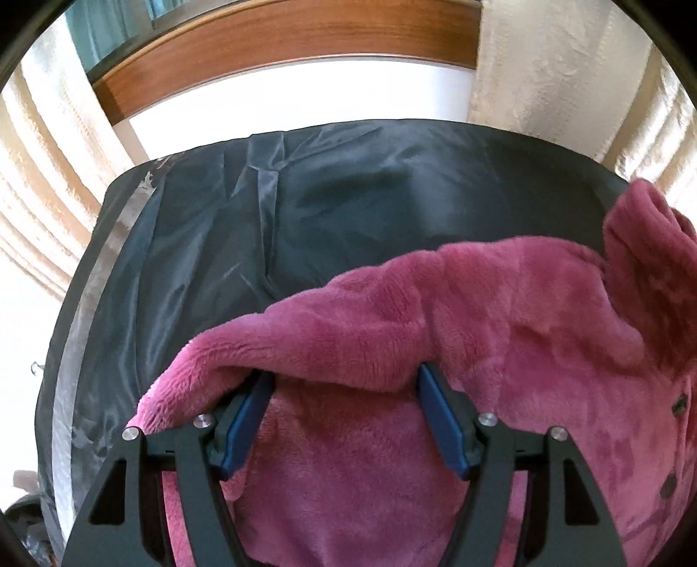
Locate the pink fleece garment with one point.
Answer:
[435, 314]

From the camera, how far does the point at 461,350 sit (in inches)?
4.66

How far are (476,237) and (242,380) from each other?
0.160 m

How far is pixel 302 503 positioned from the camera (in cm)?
9.5

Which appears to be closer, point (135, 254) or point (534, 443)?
point (534, 443)

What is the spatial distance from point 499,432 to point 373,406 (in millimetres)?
57

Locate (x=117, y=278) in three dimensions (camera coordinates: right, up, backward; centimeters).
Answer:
(-20.4, 1.6, -17.2)

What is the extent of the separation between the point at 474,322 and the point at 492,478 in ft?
0.284

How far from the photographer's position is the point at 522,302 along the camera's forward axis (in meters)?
0.125

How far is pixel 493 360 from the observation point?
12.0cm

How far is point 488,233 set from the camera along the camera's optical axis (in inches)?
6.40

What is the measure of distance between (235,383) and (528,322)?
0.147 meters

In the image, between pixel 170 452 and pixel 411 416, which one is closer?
pixel 170 452

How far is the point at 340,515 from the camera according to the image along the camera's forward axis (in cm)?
9.2

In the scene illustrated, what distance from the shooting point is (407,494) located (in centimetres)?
9.4

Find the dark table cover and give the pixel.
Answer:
[305, 218]

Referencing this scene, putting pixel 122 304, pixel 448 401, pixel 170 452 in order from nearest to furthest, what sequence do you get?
pixel 170 452, pixel 448 401, pixel 122 304

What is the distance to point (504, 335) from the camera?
12.5 centimetres

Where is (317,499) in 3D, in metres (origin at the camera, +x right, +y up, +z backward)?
(-0.014, -0.093, -0.096)
